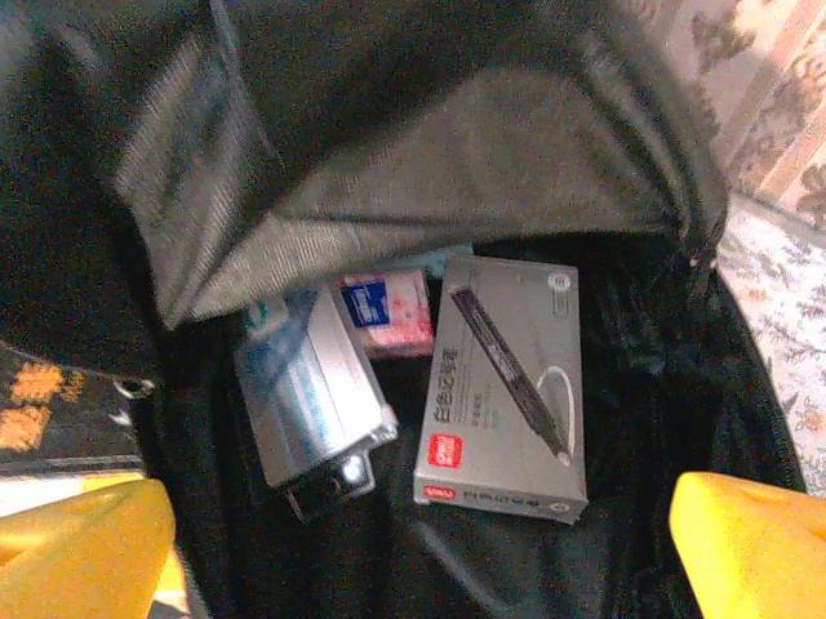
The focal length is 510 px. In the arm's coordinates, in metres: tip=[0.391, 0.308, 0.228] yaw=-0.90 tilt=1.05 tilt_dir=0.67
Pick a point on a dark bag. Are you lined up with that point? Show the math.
Dark bag: pixel (208, 157)
Where the gripper would land if lowered vertically: (427, 596)
Error right in the picture ≈ -0.051 m
Error up in the picture ≈ 0.079 m
Picture right, in the arm's axes = (cos(yaw), sin(yaw)) = (cos(-0.90), sin(-0.90)) = (0.622, -0.783)
Picture up, in the arm's axes = (-sin(yaw), cos(yaw)) = (0.783, 0.622)
Move = error right × picture right + error up × picture up = -0.051 × (0.622, -0.783) + 0.079 × (0.783, 0.622) = (0.030, 0.089) m
New position = tip + move = (0.391, 0.308) + (0.030, 0.089) = (0.421, 0.397) m
Distance to move = √(0.030² + 0.089²) = 0.094 m
Lined up (within 0.02 m)? 0.094 ≥ 0.02, so no
